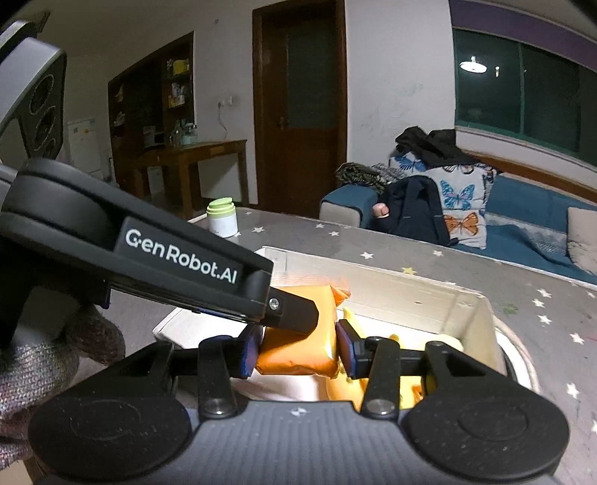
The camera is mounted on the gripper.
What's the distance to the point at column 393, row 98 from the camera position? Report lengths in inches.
Roughly 64.4 in.

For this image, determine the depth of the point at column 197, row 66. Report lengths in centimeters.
Roughly 225.7 cm.

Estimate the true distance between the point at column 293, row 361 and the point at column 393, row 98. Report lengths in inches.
Roughly 79.7 in.

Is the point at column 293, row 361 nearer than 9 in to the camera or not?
Yes.

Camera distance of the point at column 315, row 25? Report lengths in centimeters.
Roughly 177.0 cm.

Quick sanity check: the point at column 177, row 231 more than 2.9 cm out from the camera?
Yes.

